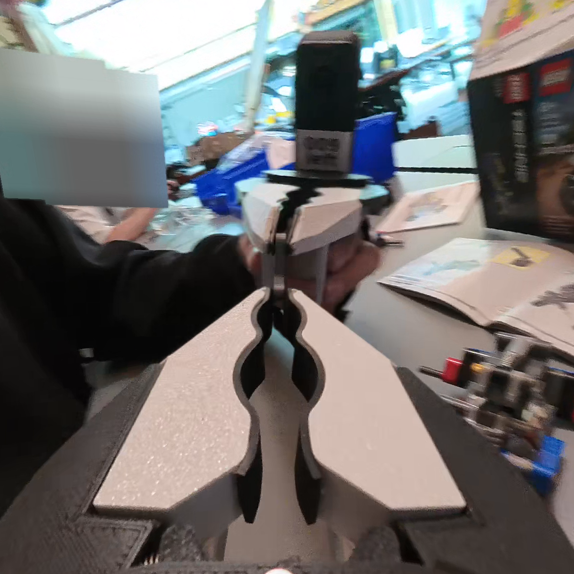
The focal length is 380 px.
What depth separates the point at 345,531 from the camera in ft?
0.221

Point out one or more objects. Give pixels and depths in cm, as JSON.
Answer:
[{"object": "toy car", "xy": [515, 404], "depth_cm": 16.6}]

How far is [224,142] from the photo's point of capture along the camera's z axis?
1.927m

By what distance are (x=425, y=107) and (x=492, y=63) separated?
4.439 meters

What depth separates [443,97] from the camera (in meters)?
4.650

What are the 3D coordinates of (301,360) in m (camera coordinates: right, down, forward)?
(0.003, 0.020, 0.102)

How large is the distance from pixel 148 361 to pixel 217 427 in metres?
0.377

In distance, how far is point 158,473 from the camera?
6.5 cm

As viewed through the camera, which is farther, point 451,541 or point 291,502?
point 291,502

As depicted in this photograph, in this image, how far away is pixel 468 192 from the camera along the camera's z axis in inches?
20.32

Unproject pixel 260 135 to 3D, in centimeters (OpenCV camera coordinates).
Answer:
(-7.6, -39.7, 107.5)

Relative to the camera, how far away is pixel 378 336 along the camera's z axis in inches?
12.35

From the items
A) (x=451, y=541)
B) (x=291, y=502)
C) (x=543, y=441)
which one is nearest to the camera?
(x=451, y=541)

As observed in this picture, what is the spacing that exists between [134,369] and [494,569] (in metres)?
0.417

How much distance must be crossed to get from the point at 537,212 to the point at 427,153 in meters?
0.512

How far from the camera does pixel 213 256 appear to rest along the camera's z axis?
364 mm

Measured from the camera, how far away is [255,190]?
22.0 centimetres
